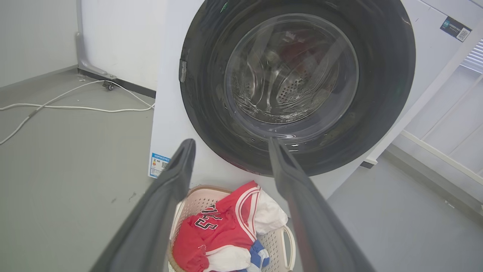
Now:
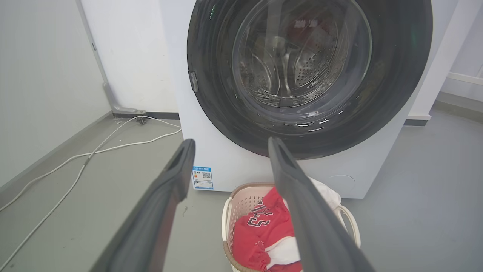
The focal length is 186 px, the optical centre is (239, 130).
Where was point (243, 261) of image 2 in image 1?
[181, 263]
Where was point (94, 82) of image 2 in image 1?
[66, 28]
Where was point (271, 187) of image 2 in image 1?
[227, 194]
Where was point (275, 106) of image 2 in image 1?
[252, 117]
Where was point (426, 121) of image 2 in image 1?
[372, 165]
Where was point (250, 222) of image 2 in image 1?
[198, 223]
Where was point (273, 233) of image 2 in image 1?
[217, 239]
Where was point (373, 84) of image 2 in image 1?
[344, 128]
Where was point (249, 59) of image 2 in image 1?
[244, 68]
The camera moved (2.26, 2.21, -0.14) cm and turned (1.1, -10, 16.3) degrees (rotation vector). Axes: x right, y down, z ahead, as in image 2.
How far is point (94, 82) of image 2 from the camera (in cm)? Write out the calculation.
In image 1: (66, 28)
Lens distortion: too large to triangulate
Estimated depth ≈ 104.3 cm
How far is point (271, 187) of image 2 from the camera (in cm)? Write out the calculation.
In image 1: (227, 194)
Lens distortion: small
Without the rotation = (227, 194) rotated by (-1.1, 10, -16.3) degrees = (279, 195)
Disparity in x = 279 - 271 = 8 px, too small to triangulate
Estimated depth ≈ 54.7 cm
